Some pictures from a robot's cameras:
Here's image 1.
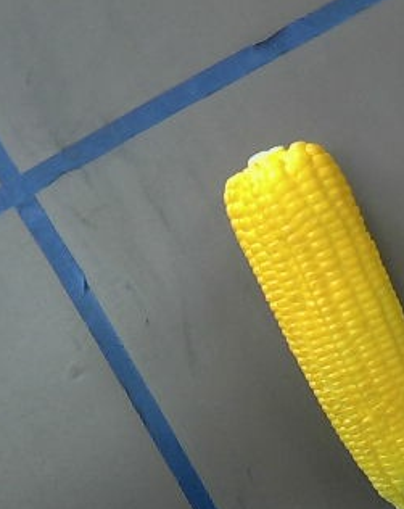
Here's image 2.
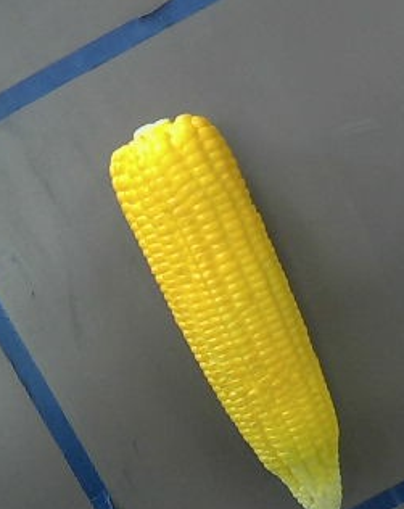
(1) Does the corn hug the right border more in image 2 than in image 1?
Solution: No.
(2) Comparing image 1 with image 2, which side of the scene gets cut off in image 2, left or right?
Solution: Left.
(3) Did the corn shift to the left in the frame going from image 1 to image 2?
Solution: Yes.
